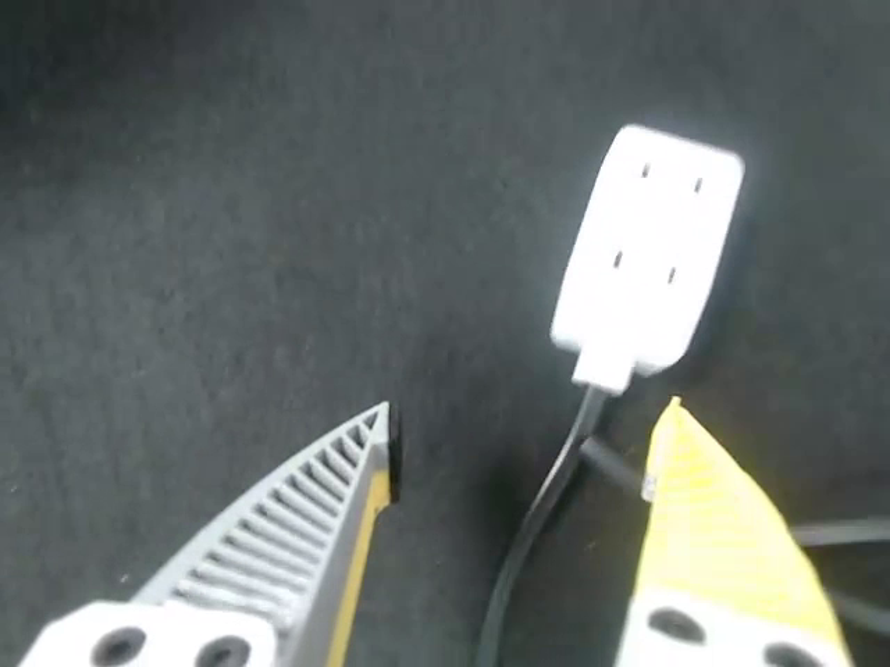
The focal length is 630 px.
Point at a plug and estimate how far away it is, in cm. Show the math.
Pixel: (644, 260)
Edge pixels: (602, 388), (685, 139)
Size in the image = √((685 - 602)² + (388 - 139)²) = 262 px
True size ≈ 5.9 cm
Depth = focal length × true size / size in the image = 630 × 5.9 / 262 = 14.2 cm
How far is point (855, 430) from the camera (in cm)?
14.5
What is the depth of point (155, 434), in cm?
15.1
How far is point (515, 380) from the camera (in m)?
0.15
